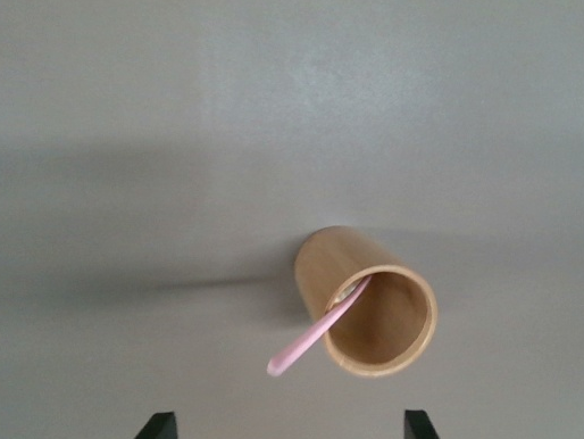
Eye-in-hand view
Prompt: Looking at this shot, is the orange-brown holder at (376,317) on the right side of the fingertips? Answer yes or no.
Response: Yes

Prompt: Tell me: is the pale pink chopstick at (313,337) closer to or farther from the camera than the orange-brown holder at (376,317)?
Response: Closer

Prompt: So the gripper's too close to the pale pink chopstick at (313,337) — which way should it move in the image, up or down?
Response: Down

